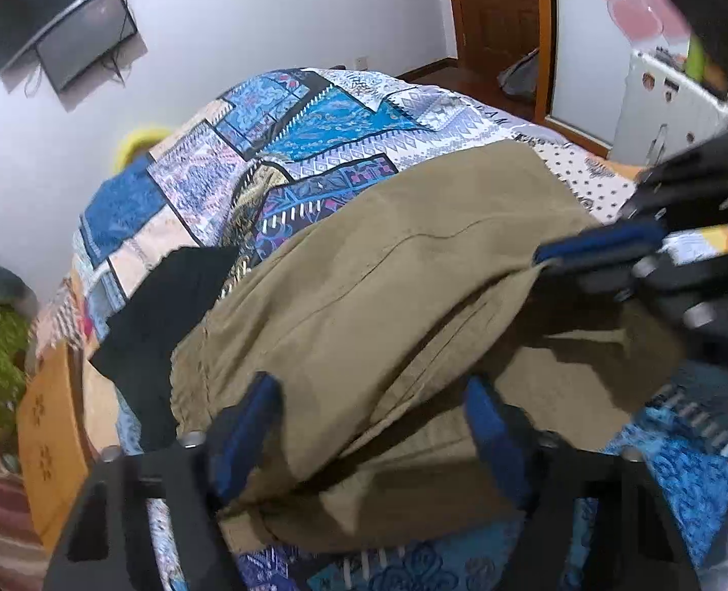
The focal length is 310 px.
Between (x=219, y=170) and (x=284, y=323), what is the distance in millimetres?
512

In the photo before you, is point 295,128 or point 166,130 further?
point 166,130

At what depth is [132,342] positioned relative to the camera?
0.348 metres

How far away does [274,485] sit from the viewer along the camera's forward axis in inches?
4.19

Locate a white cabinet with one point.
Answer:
(670,106)

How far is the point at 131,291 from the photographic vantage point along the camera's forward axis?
411 mm

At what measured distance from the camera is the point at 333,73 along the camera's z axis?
1.662 ft

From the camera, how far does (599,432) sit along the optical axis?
0.097 meters

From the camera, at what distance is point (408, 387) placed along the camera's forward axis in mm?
109

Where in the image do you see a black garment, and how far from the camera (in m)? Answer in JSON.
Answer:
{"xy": [166, 304], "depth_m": 0.377}

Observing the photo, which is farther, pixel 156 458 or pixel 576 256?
pixel 576 256

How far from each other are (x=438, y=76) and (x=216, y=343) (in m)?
2.263

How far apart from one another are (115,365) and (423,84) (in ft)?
6.987

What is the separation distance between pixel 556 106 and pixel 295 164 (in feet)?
4.419

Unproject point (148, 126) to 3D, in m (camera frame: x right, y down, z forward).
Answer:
(-0.919, -0.717, 0.947)

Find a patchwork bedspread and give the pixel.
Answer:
(319,116)

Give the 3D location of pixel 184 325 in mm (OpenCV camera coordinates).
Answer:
(-225, 37, 345)

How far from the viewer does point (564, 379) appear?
0.114 metres

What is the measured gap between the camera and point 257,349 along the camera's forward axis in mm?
144
